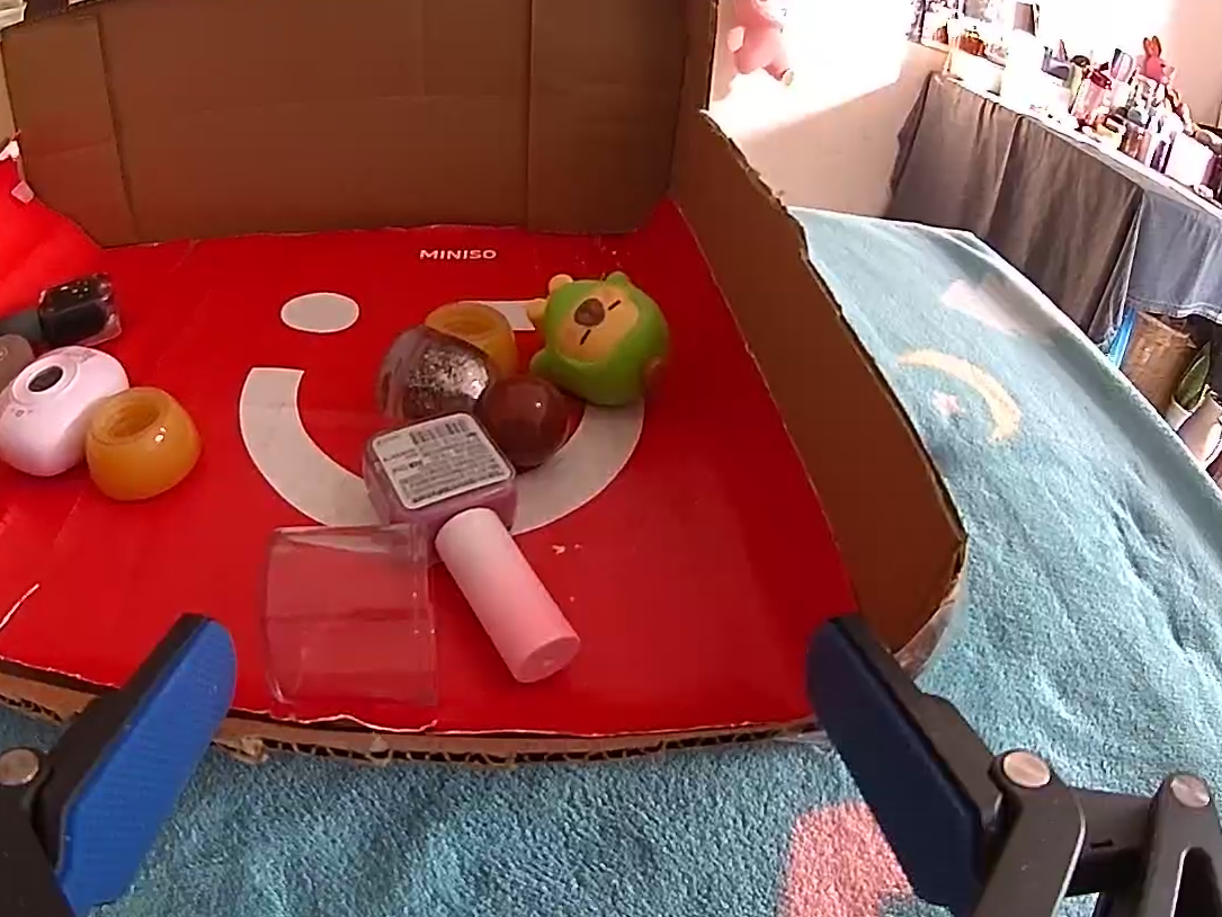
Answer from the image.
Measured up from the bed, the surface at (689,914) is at 0.000 m.
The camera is 0.145 m above the bed.
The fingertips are 0.034 m off the bed.
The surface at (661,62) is 0.096 m above the bed.
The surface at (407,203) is 0.020 m above the bed.
